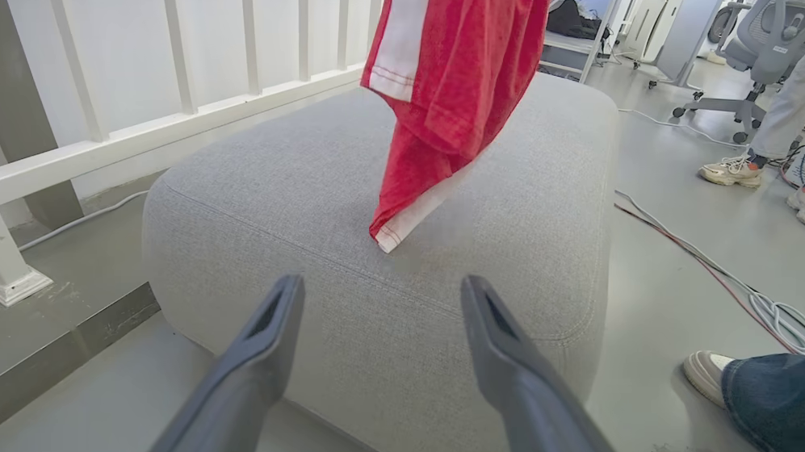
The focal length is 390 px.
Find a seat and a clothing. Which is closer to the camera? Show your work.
Seat: at (305, 189), depth ≈ 43.7 cm
Clothing: at (458, 85), depth ≈ 26.1 cm
Depths: 26.1 < 43.7
Closer to the camera: clothing
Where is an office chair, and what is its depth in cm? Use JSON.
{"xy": [765, 44], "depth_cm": 178.5}
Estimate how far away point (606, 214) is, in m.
0.482
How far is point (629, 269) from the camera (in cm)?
102.1
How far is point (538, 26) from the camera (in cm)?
28.2
